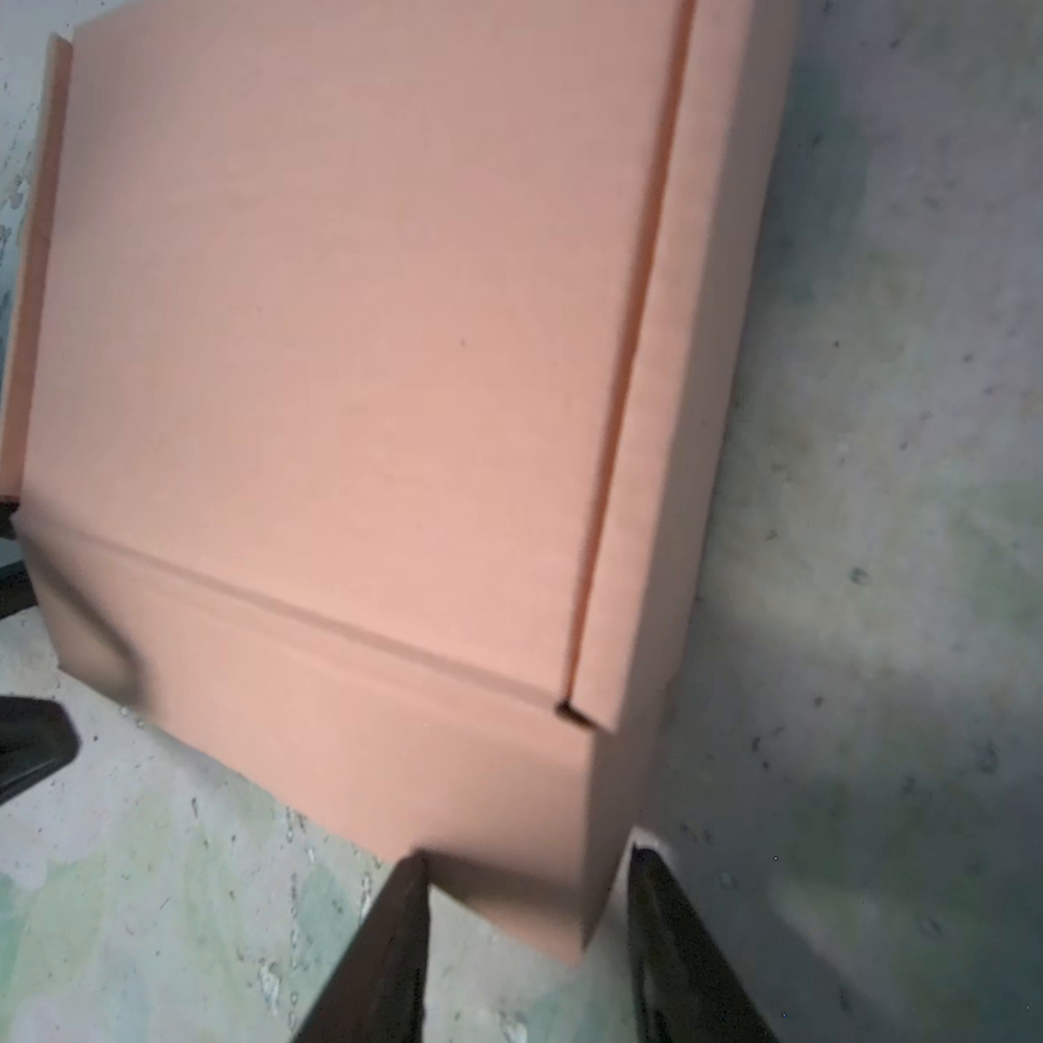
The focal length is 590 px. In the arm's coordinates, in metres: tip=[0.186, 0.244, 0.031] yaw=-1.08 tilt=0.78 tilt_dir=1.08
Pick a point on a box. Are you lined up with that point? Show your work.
Box: pixel (393, 229)
Where the gripper would land if lowered vertically: (514, 883)
Error right in the picture ≈ -0.005 m
Error up in the picture ≈ 0.091 m
Picture right, in the arm's axes = (cos(yaw), sin(yaw)) = (cos(-1.08), sin(-1.08)) = (0.471, -0.882)
Picture up, in the arm's axes = (-sin(yaw), cos(yaw)) = (0.882, 0.471)
Move = error right × picture right + error up × picture up = -0.005 × (0.471, -0.882) + 0.091 × (0.882, 0.471) = (0.078, 0.047) m
Target = tip + move = (0.186, 0.244) + (0.078, 0.047) = (0.264, 0.291) m
Distance to move = √(0.078² + 0.047²) = 0.091 m
Lined up (within 0.02 m)? 0.091 ≥ 0.02, so no
